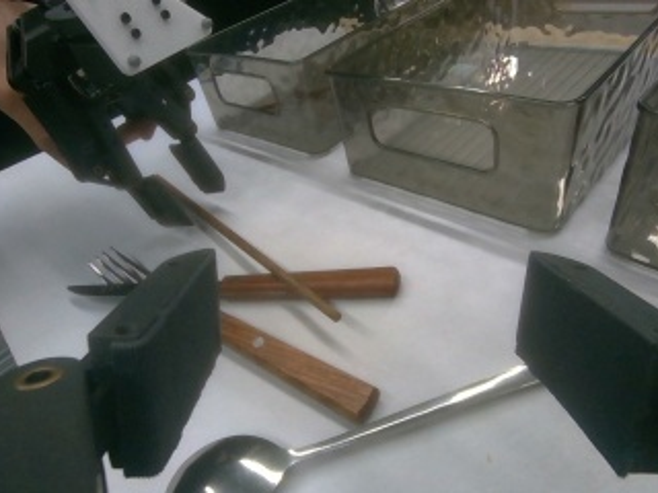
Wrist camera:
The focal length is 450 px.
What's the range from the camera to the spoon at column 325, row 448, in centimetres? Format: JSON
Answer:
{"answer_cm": 17.7}
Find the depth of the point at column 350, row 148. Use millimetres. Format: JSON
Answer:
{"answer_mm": 307}
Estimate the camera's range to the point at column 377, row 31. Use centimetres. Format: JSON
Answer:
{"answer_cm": 34.5}
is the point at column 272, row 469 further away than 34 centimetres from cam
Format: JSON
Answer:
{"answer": false}
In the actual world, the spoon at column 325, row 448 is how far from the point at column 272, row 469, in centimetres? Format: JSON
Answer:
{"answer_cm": 2.3}
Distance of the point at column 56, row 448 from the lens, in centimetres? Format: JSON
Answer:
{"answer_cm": 4.8}
